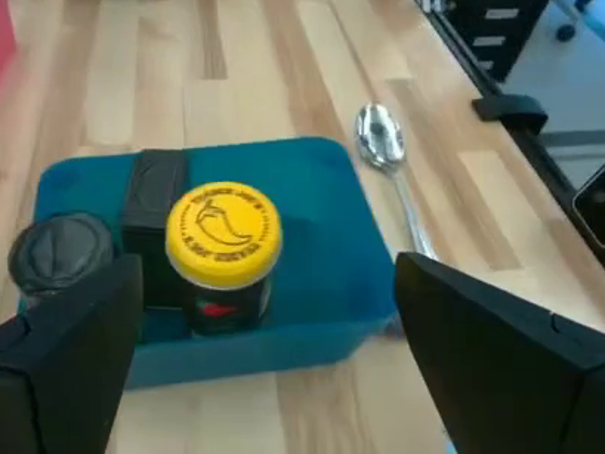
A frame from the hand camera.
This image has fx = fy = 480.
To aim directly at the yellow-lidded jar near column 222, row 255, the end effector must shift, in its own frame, down.
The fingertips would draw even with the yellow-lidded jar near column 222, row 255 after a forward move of 3.1 inches.
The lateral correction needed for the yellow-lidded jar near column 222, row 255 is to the left.
